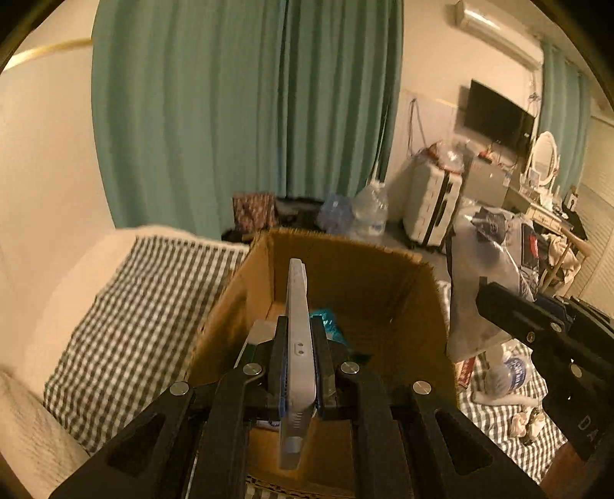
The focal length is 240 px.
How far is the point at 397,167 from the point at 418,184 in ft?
0.896

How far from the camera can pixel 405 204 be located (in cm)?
176.0

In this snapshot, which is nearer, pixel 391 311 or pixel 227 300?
pixel 227 300

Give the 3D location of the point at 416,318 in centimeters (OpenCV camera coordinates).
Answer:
(14.7, 6.9, 26.2)

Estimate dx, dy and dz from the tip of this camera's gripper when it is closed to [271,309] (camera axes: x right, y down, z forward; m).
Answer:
(-0.039, 0.037, 0.228)

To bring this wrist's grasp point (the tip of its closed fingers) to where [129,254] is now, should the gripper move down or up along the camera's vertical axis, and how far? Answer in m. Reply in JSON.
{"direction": "up", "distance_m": 0.053}

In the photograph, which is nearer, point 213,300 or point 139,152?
point 213,300

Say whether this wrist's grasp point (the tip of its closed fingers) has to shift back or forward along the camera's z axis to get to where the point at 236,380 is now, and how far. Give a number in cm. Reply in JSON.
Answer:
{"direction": "back", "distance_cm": 5.6}

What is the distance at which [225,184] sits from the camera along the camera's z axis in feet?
4.032

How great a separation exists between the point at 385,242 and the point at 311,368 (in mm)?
1672

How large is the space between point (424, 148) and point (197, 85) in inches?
62.35

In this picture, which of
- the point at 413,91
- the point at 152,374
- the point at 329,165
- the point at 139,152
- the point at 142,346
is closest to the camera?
the point at 152,374

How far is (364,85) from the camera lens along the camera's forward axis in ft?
4.378

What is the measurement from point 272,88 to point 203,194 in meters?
1.069

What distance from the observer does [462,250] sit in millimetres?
99

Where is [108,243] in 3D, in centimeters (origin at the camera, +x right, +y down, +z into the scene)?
(-45.6, -4.7, 43.7)

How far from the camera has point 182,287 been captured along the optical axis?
0.389 meters

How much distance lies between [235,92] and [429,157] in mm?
1314

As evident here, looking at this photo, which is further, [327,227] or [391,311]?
[327,227]

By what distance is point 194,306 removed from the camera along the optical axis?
363 mm

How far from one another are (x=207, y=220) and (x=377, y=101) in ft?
4.806

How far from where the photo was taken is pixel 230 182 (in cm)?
129.0

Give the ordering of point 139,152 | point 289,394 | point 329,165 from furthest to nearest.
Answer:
1. point 329,165
2. point 139,152
3. point 289,394

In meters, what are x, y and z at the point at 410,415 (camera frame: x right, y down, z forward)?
(0.037, 0.049, 0.058)

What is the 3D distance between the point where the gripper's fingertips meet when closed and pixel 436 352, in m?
0.163

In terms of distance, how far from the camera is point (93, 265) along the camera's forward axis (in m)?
0.382

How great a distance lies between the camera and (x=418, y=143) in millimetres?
1462
